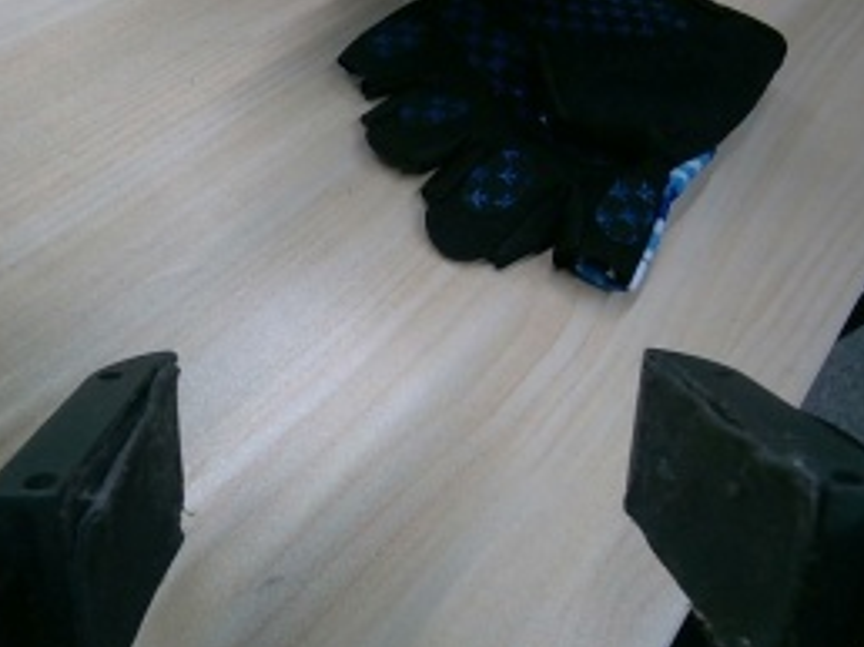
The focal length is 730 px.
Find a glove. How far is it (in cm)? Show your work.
Location: (567, 75)
Edges: (404, 7), (681, 190)
Apparent size = √((681 − 404)² + (190 − 7)²) = 332 px
Actual size ≈ 8.4 cm
Distance = focal length × actual size ÷ apparent size = 730 × 8.4 ÷ 332 = 18.5 cm
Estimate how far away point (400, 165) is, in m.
0.172
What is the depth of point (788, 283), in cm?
17.7
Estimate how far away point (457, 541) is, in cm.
13.0
